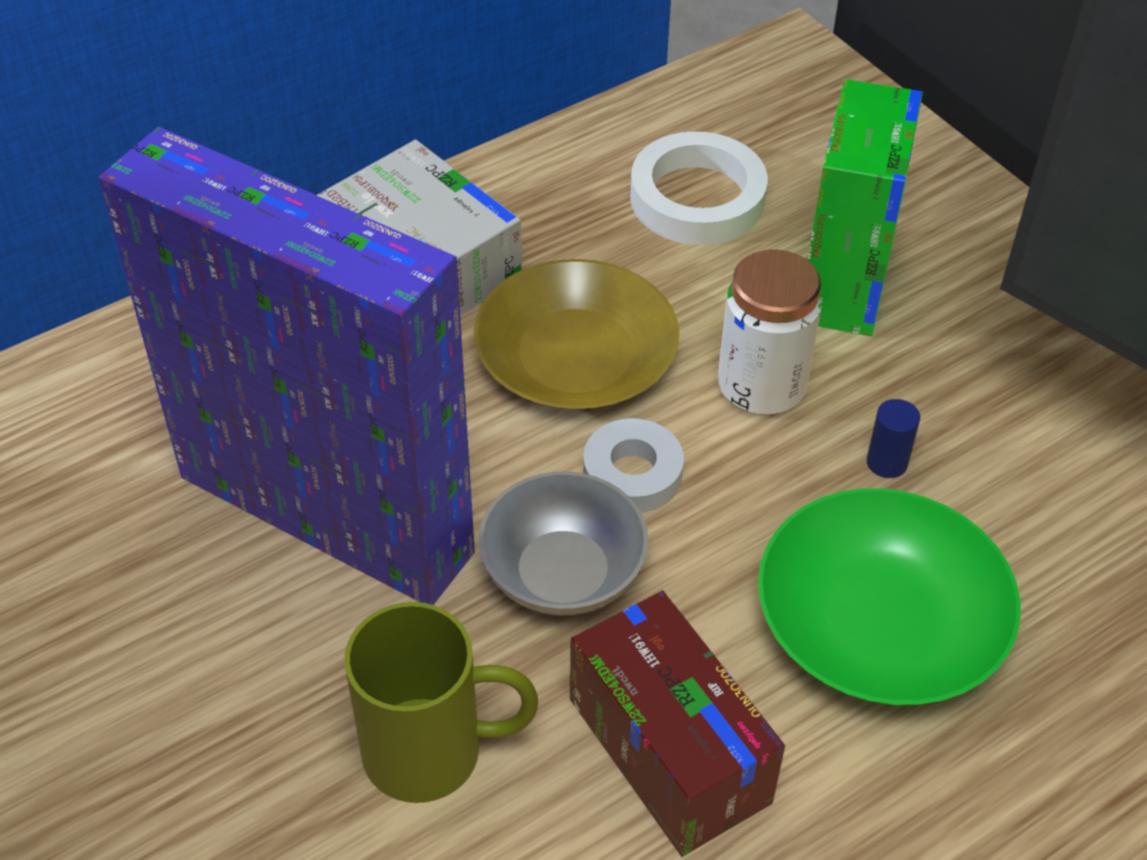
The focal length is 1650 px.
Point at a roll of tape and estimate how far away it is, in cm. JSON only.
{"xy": [641, 445], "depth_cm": 115.6}
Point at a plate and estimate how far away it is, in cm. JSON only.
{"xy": [576, 333], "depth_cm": 123.7}
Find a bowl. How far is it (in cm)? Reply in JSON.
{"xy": [889, 596], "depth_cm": 108.8}
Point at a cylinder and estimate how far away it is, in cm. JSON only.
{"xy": [893, 438], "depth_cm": 112.3}
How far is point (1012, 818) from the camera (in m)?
0.99
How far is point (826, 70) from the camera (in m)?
1.45
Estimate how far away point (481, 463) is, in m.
1.16
